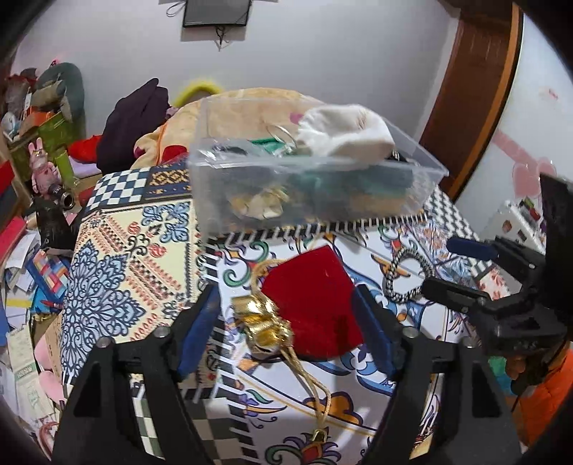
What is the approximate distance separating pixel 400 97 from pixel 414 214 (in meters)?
2.04

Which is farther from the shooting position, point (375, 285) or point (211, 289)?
point (375, 285)

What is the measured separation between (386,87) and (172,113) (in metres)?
1.75

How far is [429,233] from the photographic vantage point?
0.766 feet

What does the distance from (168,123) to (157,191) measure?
1.828 feet

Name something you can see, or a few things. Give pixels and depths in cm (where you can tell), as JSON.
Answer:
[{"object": "braided black-and-white cord ring", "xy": [403, 275]}, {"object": "clear rectangular plastic bin", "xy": [251, 186]}, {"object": "thin gold cord", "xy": [308, 379]}, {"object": "small pink plush rabbit", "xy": [38, 168]}, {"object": "patterned bed cover", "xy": [118, 258], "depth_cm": 14.9}, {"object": "red velvet pouch", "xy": [315, 297], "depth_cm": 13.4}]

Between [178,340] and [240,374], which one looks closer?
[178,340]

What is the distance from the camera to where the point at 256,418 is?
9.5cm

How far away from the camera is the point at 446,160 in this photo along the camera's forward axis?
1646mm

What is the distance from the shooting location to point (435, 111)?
1.63 meters

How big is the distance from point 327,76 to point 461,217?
1.56 meters

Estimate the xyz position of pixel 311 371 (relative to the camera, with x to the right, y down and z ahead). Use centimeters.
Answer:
(1.6, 9.0, 12.0)

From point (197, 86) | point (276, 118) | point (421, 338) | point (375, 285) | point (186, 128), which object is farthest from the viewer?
point (197, 86)

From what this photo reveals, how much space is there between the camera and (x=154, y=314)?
127 millimetres

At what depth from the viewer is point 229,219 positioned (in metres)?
0.17

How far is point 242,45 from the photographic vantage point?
40.32 inches

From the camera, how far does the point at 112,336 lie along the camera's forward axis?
0.11m

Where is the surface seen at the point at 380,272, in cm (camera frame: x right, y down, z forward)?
(8.3, 3.6, 18.1)
